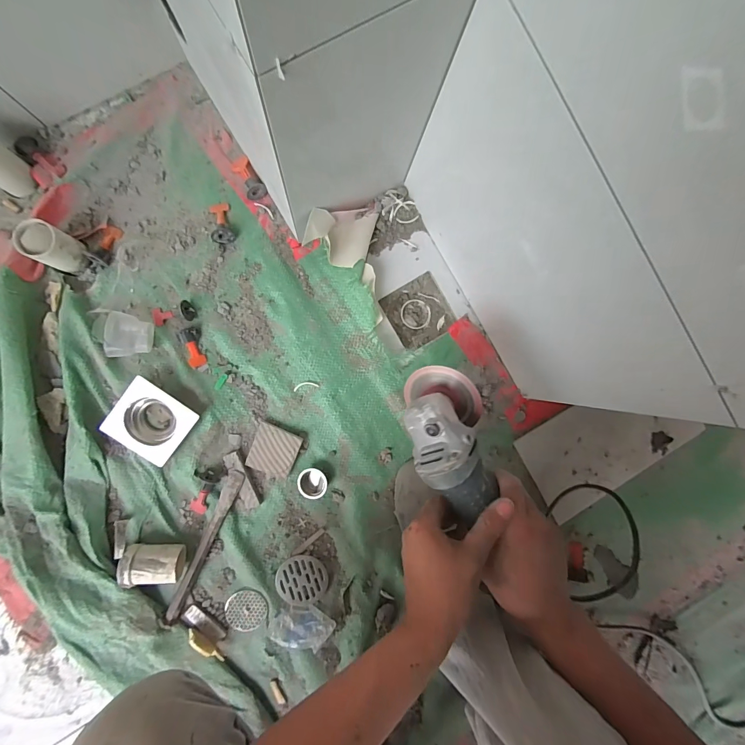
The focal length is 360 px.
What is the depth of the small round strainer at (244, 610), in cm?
56.1
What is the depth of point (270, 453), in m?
0.55
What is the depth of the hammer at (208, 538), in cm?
54.2
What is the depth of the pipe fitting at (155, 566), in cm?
51.7
